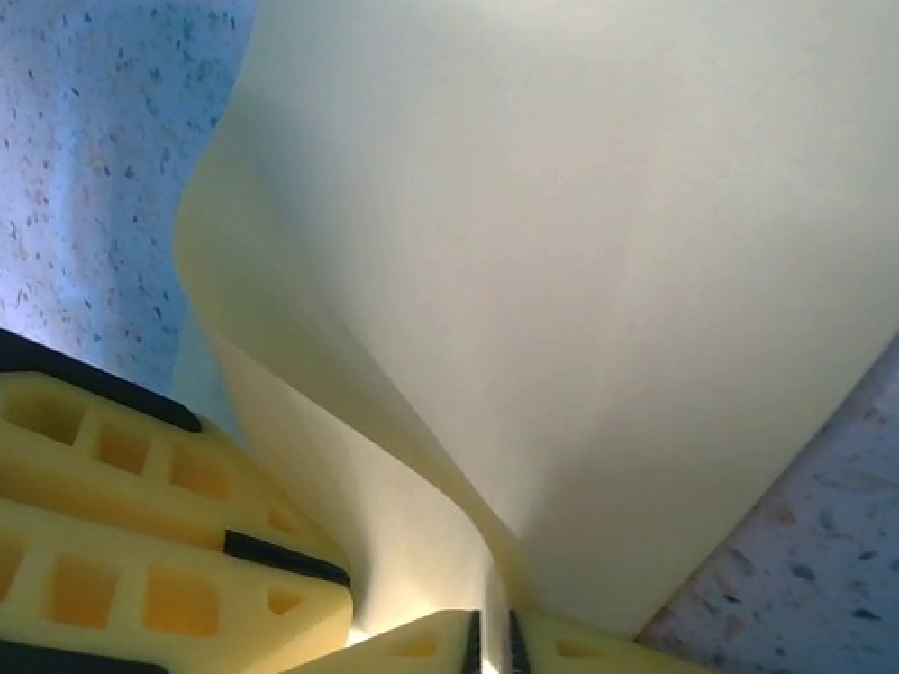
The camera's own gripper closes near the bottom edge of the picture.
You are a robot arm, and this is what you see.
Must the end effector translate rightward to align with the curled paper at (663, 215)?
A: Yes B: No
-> A
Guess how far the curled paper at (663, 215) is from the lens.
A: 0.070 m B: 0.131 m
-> A
